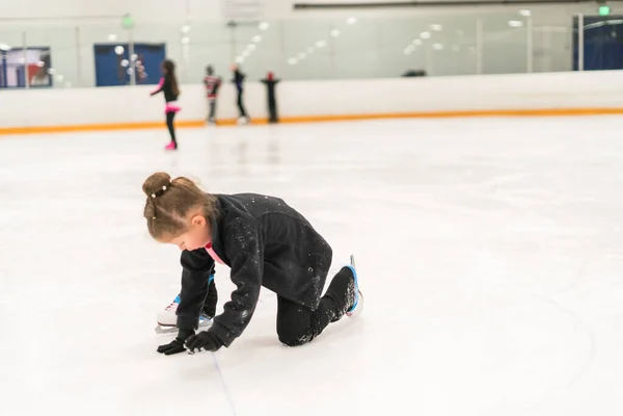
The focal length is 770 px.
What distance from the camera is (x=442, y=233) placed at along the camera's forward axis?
390 centimetres

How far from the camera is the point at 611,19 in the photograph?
1506 centimetres

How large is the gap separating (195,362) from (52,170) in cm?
596

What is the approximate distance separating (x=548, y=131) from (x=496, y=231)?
747cm

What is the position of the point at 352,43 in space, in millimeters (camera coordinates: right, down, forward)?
(820, -3292, 15406)

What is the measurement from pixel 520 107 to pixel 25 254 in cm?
1286

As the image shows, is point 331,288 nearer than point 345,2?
Yes

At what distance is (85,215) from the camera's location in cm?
477

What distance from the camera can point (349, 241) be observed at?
12.3 feet

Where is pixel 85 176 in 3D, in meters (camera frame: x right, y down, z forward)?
(-2.04, -0.29, 6.97)

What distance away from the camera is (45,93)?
1423 cm

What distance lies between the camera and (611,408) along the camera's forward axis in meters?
1.75

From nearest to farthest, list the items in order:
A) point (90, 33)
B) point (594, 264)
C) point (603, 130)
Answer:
point (594, 264) → point (603, 130) → point (90, 33)

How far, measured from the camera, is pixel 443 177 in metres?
6.20

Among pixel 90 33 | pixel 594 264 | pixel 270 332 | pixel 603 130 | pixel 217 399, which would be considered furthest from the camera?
pixel 90 33

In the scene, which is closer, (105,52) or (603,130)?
(603,130)

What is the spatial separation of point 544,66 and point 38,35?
31.9 ft

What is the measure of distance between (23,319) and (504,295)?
5.44 feet

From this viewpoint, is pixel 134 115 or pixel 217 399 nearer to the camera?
pixel 217 399

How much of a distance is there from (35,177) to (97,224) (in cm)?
283

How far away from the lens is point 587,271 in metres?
3.05

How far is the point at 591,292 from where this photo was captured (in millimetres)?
2744

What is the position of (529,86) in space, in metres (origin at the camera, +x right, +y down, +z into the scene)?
(4.24, -2.36, 15.01)
